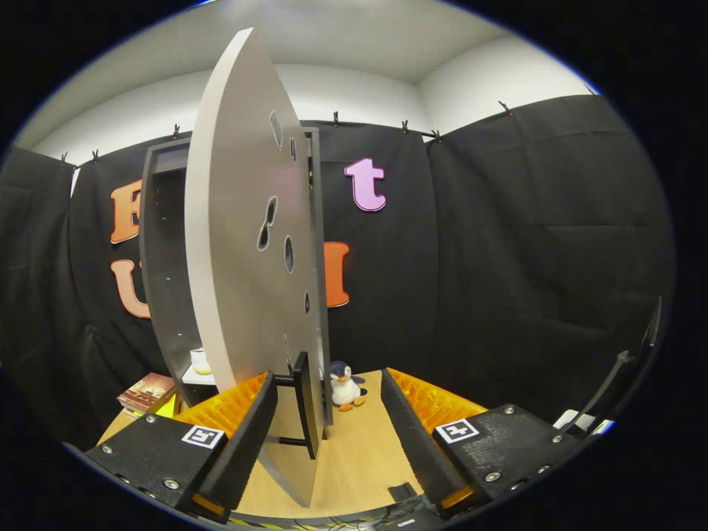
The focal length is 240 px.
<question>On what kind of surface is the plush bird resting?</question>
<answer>On a light wooden surface</answer>
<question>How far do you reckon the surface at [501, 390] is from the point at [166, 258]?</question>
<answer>128.4 cm</answer>
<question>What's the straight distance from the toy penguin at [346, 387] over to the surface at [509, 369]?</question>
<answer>66.8 cm</answer>
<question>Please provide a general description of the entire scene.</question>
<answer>A cabinet with a tall, light-coloured door standing open is positioned on a wooden surface, in front of black curtains hung with colourful letters. Two dark gripper fingers with orange inner parts extend into the view from below. A plush toy sits to the right of the door, and books lie to the left of the cabinet.</answer>
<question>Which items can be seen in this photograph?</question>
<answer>The view includes a cabinet with an open door, a plush penguin, books, decorative letters, black curtains and a two-fingered gripper.</answer>
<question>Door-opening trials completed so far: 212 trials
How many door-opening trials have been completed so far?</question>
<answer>A total of 212 trials have been completed so far.</answer>
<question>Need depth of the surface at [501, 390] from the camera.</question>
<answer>75.7 cm</answer>
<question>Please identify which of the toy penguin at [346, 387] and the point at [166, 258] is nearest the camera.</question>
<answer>The point at [166, 258]</answer>
